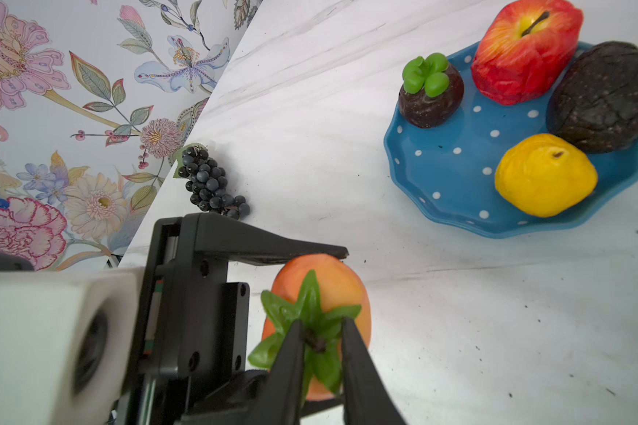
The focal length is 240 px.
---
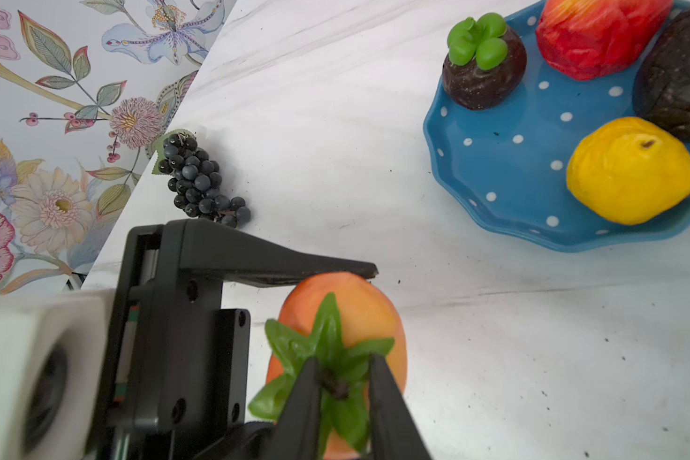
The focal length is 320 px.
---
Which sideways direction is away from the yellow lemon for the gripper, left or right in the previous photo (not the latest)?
left
